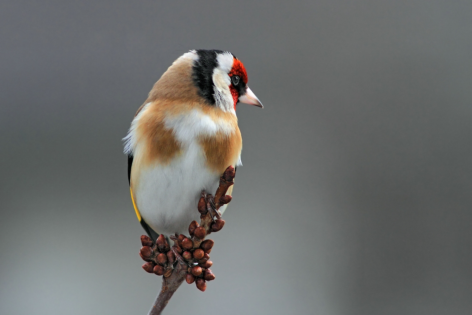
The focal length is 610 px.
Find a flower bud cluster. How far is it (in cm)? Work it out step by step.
Location: (196, 255)
Opposite edges: (190, 223), (203, 290)
Size in pixels = √((203 − 190)² + (290 − 223)²) = 68 px
Real size ≈ 2.8 cm
Depth = focal length × real size / size in pixels = 610 × 2.8 / 68 = 25.1 cm
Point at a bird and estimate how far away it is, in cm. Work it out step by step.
Location: (185, 138)
Opposite edges: (148, 235), (221, 50)
Size in pixels = √((221 − 148)² + (235 − 50)²) = 199 px
Real size ≈ 9.0 cm
Depth = focal length × real size / size in pixels = 610 × 9.0 / 199 = 27.6 cm
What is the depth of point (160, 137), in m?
0.271
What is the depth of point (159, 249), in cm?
25.9
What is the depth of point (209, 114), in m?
0.274
